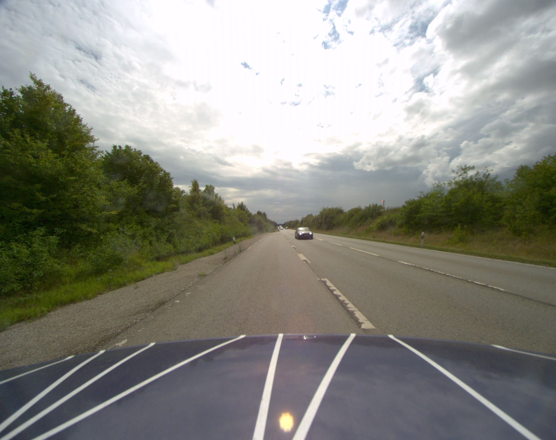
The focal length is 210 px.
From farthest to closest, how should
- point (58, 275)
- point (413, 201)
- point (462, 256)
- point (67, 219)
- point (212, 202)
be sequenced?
point (212, 202), point (413, 201), point (462, 256), point (67, 219), point (58, 275)

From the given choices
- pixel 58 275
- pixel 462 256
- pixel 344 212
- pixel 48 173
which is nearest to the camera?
pixel 58 275

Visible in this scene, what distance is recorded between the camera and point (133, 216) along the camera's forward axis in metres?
12.2

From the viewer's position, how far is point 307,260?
10457mm

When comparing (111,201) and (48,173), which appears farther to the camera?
(111,201)

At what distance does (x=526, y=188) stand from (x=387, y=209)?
839 inches

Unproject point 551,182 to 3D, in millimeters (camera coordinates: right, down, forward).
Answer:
(15110, -2021, 11618)

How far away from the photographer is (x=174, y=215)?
14649 millimetres

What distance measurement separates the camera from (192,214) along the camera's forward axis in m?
22.7

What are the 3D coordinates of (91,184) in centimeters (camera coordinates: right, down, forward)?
(-737, -137, 861)

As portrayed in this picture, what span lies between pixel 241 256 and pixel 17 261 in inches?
335

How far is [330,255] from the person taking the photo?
11.9 meters

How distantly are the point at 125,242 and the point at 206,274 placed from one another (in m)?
3.52

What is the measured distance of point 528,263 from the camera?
8.10 m

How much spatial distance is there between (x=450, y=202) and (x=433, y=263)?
12.0 metres

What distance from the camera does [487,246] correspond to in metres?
12.6

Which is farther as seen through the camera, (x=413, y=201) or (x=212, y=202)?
(x=212, y=202)

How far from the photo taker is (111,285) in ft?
23.1

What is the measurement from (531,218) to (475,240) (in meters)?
2.84

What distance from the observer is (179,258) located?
12794 mm

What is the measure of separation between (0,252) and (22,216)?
1900 millimetres

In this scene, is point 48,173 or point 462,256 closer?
point 48,173

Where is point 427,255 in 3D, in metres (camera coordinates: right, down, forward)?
(7.65, 1.82, 10.78)
